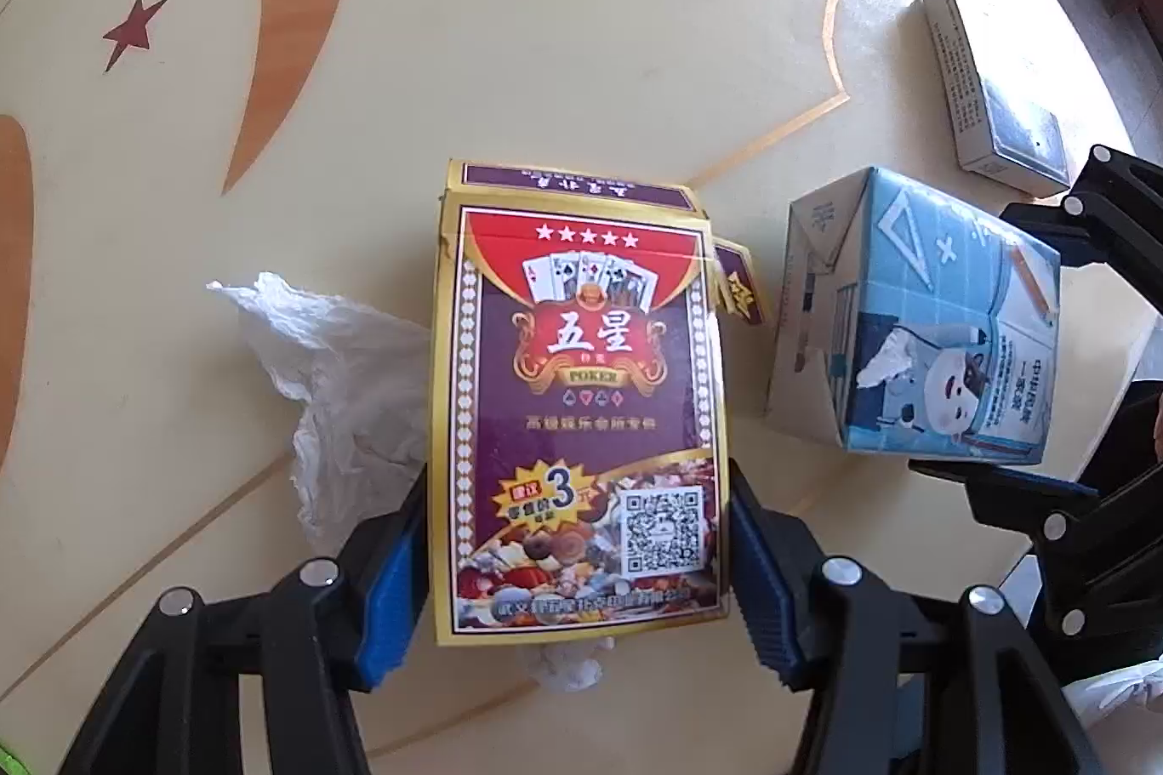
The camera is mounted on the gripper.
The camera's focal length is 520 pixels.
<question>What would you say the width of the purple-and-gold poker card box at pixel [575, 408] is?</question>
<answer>My estimate is 5.7cm.</answer>
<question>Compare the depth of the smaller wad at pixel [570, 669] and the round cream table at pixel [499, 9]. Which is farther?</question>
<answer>The farther one is the round cream table.</answer>
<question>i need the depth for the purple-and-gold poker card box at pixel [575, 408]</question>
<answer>It's about 9.7cm away.</answer>
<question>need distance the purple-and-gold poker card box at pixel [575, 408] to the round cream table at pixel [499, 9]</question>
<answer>They're about 12.6cm apart.</answer>
